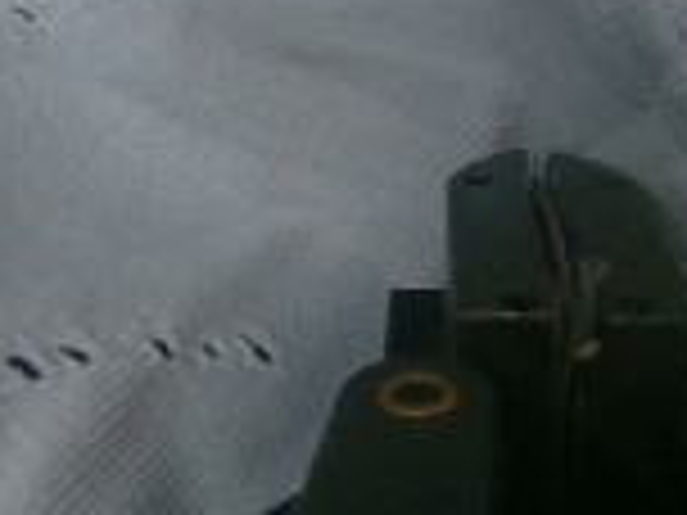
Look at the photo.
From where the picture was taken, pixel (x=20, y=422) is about 0.10m away.
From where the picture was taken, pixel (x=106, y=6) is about 0.11m away.
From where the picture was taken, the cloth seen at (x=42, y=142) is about 0.11m away.
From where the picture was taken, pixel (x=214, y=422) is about 0.10m away.
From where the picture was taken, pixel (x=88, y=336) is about 0.10m away.
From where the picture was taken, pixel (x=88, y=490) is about 0.10m away.
